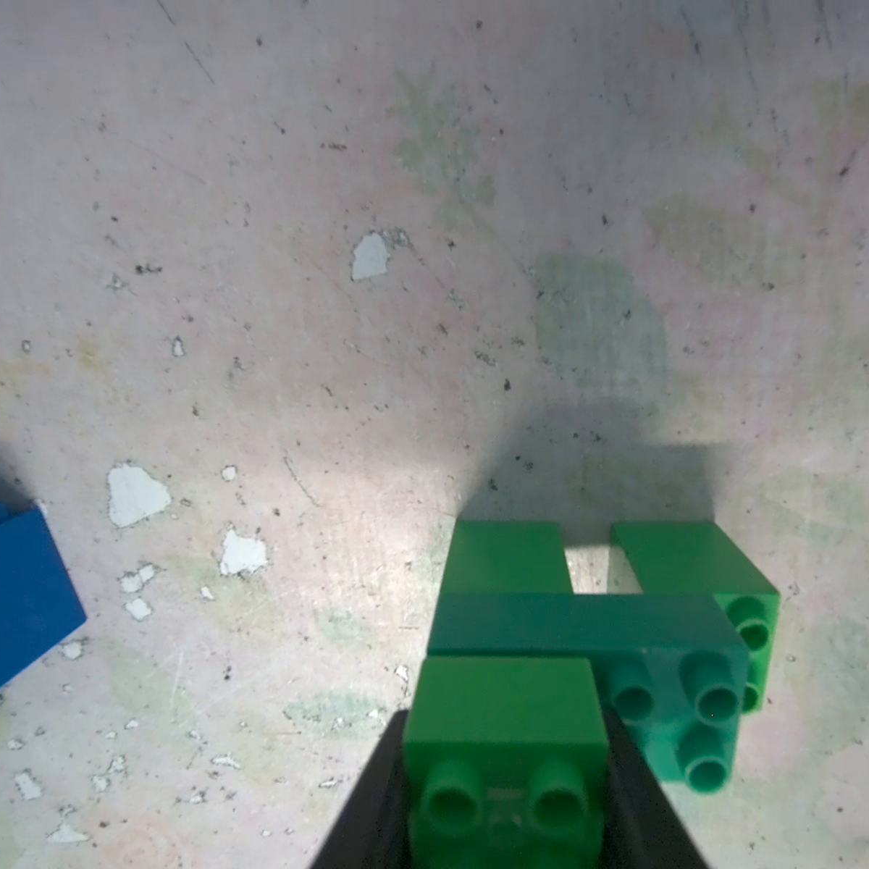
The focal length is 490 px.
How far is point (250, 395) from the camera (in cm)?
14.0
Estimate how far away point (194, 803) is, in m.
0.18
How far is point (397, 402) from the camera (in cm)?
13.9
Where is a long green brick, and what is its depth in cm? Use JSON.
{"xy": [678, 556], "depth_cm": 13.0}
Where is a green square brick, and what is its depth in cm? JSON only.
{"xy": [504, 725], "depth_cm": 7.3}
